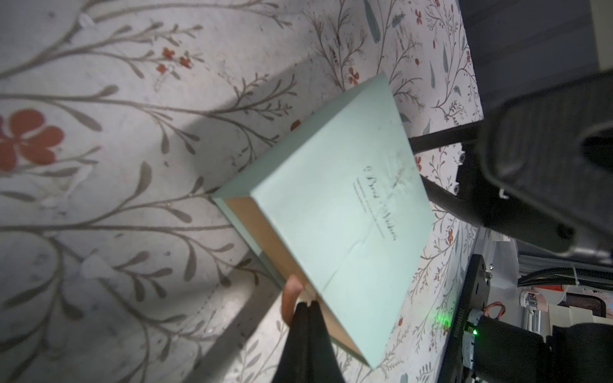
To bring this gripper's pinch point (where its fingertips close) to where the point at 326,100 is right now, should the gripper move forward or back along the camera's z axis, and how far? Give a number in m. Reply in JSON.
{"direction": "forward", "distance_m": 0.034}

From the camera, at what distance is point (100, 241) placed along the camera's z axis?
2.68 inches

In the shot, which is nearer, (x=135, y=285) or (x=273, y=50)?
(x=135, y=285)

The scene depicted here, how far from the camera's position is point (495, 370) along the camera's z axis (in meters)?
0.216

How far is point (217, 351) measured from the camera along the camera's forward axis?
0.089 meters

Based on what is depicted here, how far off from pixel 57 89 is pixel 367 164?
106 millimetres

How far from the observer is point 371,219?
0.313 feet

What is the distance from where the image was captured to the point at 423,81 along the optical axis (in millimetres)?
209

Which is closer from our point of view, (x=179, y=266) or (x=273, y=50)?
(x=179, y=266)

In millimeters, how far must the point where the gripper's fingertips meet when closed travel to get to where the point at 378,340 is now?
34

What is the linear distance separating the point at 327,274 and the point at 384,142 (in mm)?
63

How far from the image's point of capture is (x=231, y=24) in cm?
9.5

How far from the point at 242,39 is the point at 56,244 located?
0.318ft

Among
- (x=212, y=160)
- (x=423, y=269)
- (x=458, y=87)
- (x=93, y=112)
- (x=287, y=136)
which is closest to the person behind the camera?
(x=93, y=112)

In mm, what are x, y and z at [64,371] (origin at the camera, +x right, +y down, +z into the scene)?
(-71, 49, 63)

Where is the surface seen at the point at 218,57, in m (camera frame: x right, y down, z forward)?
(-0.037, -0.053, 0.091)

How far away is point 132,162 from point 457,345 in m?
0.322

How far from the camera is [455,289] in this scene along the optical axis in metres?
0.253

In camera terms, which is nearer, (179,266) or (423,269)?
(179,266)

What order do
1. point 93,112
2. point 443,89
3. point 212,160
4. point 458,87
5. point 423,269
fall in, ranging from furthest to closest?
point 458,87 > point 443,89 > point 423,269 > point 212,160 > point 93,112

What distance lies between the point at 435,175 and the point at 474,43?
24.5cm

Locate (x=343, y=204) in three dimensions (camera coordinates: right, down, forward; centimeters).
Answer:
(1.5, 0.5, 8.5)

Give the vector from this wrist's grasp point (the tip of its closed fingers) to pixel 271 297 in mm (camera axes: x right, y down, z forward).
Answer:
(-17, -2, 10)

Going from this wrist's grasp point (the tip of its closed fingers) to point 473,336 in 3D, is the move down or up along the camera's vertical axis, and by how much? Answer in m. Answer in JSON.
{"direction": "down", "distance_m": 0.098}

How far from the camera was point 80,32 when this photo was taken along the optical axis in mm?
66

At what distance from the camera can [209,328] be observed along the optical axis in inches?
3.44

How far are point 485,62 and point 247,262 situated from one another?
433 millimetres
